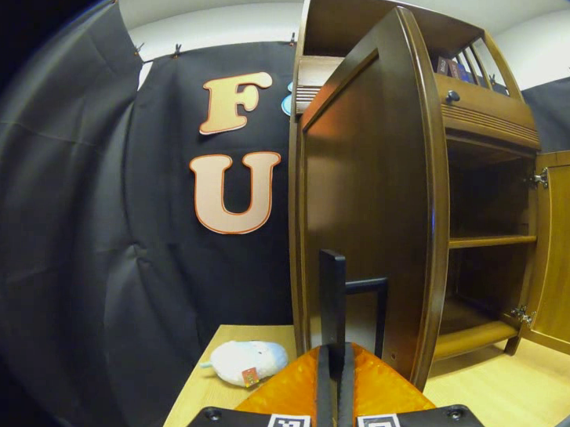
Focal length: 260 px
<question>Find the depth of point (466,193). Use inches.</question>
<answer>25.8</answer>
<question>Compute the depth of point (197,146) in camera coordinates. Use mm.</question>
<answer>876</answer>
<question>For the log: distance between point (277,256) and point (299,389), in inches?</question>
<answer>31.9</answer>
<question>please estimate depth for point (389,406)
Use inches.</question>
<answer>2.2</answer>
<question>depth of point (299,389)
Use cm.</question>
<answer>7.8</answer>
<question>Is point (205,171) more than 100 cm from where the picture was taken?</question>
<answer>No.</answer>
